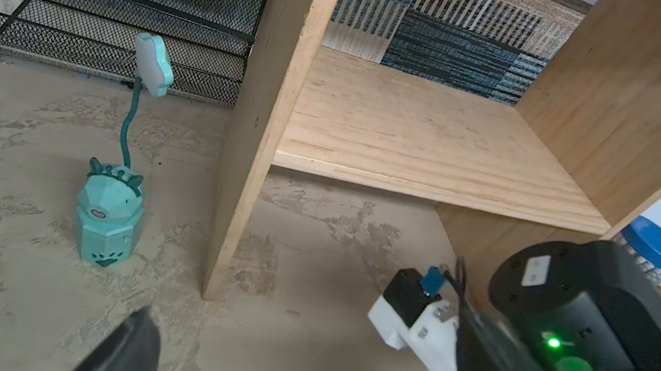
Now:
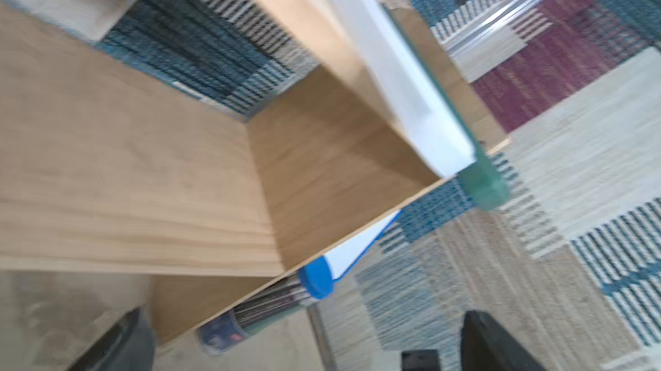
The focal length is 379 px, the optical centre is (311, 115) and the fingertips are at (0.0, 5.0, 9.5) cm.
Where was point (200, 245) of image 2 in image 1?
[513, 191]
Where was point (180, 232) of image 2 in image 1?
[491, 179]
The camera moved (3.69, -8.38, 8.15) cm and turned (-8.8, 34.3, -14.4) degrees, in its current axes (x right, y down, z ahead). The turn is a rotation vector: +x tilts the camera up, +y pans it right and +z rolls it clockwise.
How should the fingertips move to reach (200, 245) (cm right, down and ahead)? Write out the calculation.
Match in image 1: (513, 191)
Lens distortion: small
Without the rotation = (513, 191) rotated by (8.8, -34.3, 14.4) degrees = (255, 141)
Parallax in y = 141 - 245 = -104 px
Pixels from centre = 141 - 115 = 26 px
Depth = (focal length * move down - pixels from centre * move ahead) / parallax = (379 * (-8.38) - 26 * 8.15) / (-104) = (-3176.02 - 211.9) / (-104) = -3387.92 / (-104) = 32.6 cm
Right of the camera ~ -9.5 cm
Down from the camera ~ 10.5 cm
Offset = (right, down, depth) - fingertips = (-9.5, 10.5, 32.6) - (0.0, 5.0, 9.5) = (-9.5, 5.5, 23.1) cm
Between the fingers? no
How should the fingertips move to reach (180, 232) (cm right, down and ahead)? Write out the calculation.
Match in image 1: (491, 179)
Lens distortion: small
Without the rotation = (491, 179) rotated by (8.8, -34.3, 14.4) degrees = (240, 128)
Parallax in y = 128 - 232 = -104 px
Pixels from centre = 128 - 115 = 13 px
Depth = (focal length * move down - pixels from centre * move ahead) / parallax = (379 * (-8.38) - 13 * 8.15) / (-104) = (-3176.02 - 105.95) / (-104) = -3281.97 / (-104) = 31.6 cm
Right of the camera ~ -10.9 cm
Down from the camera ~ 9.1 cm
Offset = (right, down, depth) - fingertips = (-10.9, 9.1, 31.6) - (0.0, 5.0, 9.5) = (-10.9, 4.1, 22.1) cm
Between the fingers? no
